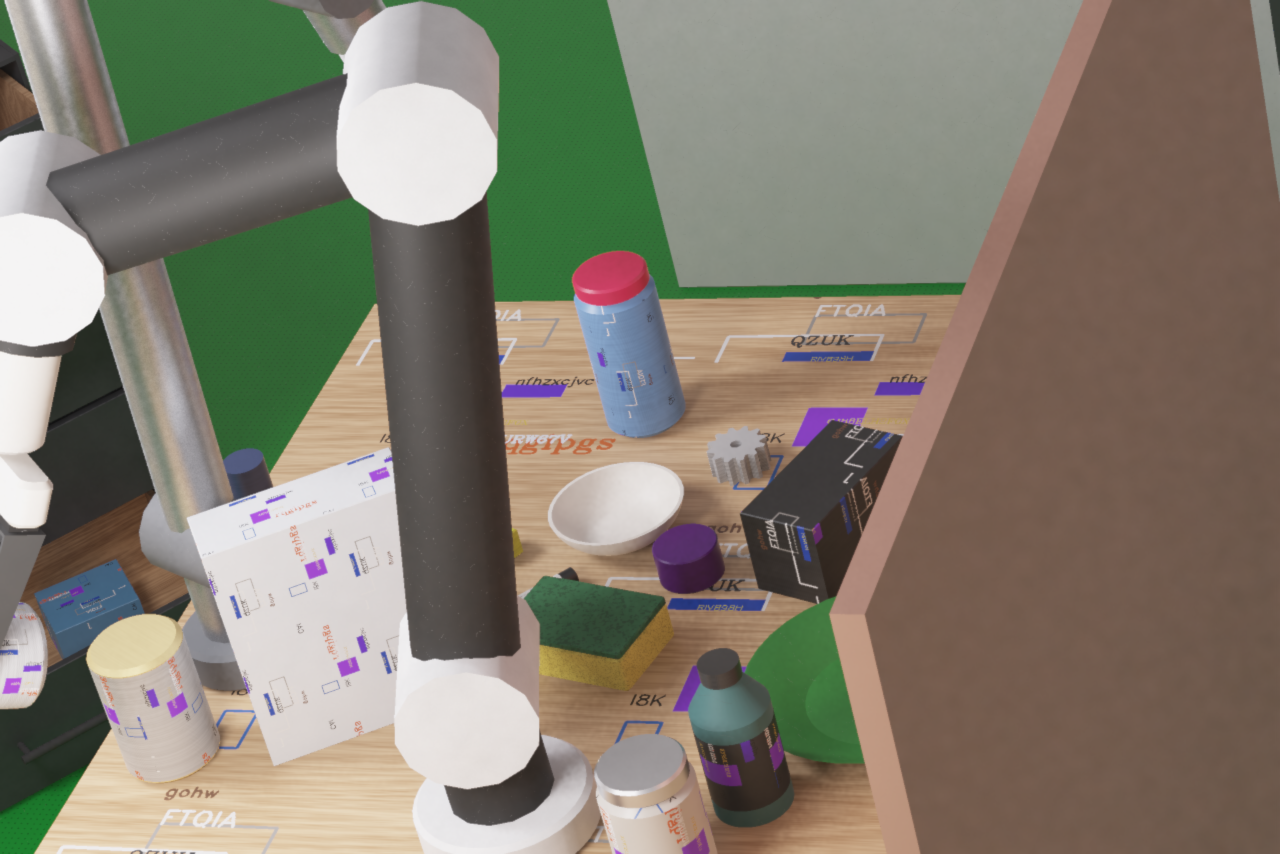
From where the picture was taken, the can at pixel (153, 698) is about 9 ft away.
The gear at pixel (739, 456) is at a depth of 10 ft.
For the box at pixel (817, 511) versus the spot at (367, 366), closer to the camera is the box at pixel (817, 511).
